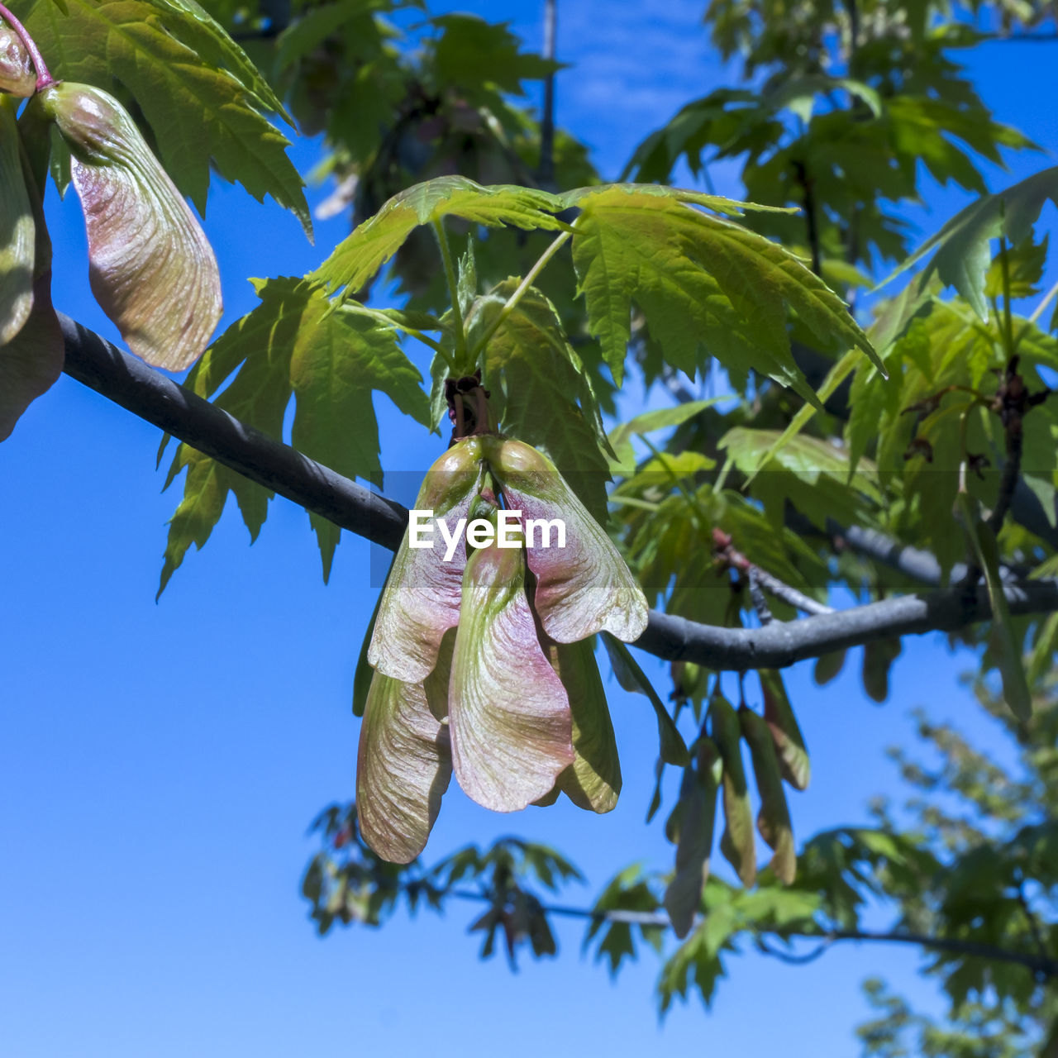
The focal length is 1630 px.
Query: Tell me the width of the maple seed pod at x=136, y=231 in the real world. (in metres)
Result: 0.016 meters
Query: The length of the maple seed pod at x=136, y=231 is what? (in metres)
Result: 0.043 meters
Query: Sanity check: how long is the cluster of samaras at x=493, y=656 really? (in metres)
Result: 0.061 meters
